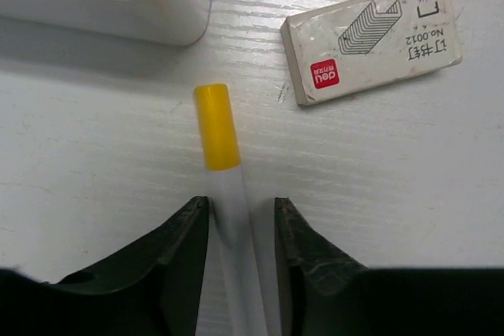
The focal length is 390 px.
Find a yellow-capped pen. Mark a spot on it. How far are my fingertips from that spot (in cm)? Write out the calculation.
Where the fingertips would meet: pixel (240, 206), depth: about 14.9 cm
Yellow-capped pen: pixel (212, 100), depth: about 13.8 cm
Forward = object depth - fingertip depth = 13.8 - 14.9 = -1.1 cm
Right of the fingertips: about -0.9 cm
Down from the fingertips: about -3.8 cm
Total distance = sqrt(forward^2 + right^2 + down^2) = sqrt((-1.1)^2 + (-0.9)^2 + (-3.8)^2) = 4.1 cm
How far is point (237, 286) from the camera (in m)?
0.150
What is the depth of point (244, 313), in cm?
15.2
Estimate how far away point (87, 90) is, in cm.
14.5
